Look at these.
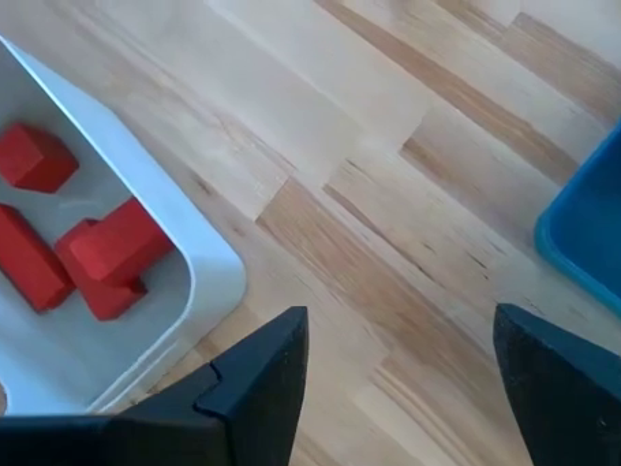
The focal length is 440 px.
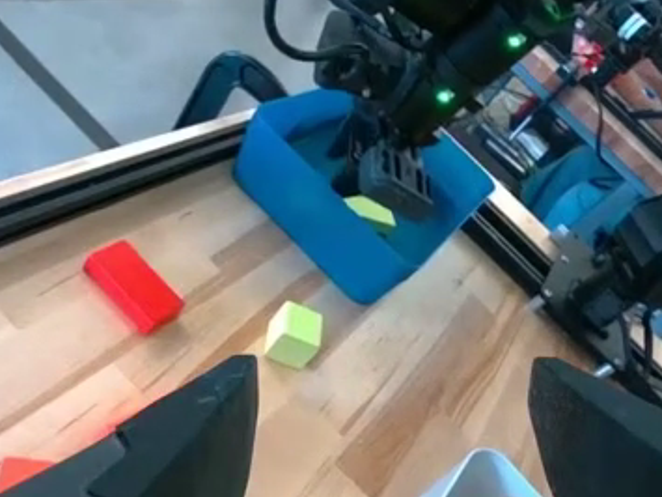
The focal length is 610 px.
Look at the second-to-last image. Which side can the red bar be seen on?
left
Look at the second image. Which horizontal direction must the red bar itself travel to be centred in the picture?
right
